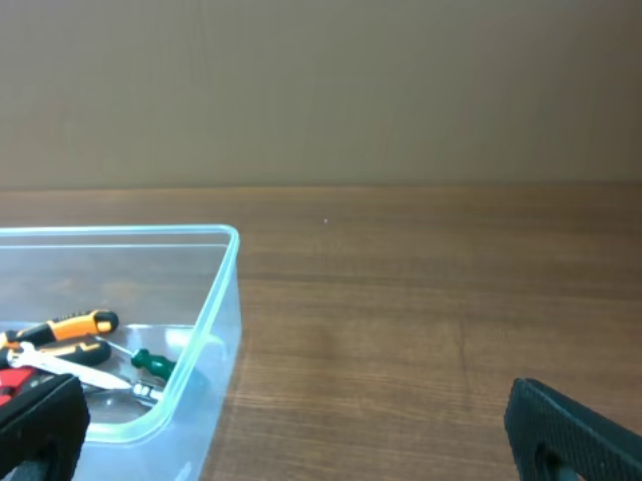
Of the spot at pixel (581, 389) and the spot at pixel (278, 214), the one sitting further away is the spot at pixel (278, 214).
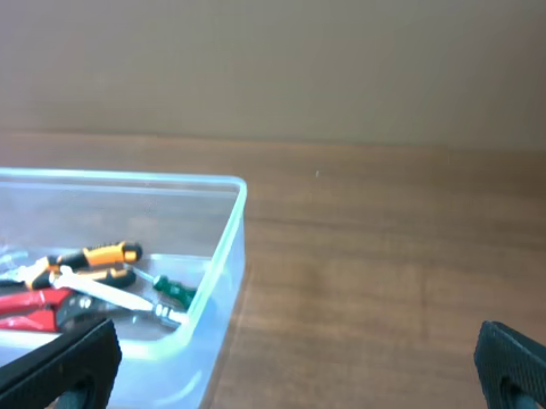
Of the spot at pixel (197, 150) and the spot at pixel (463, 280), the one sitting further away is the spot at pixel (197, 150).
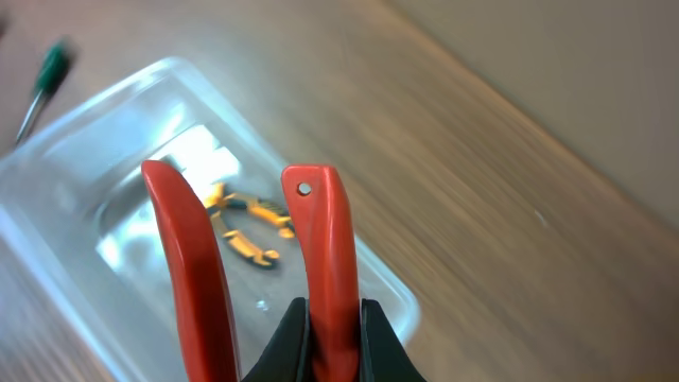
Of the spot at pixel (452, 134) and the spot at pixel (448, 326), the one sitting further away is the spot at pixel (452, 134).
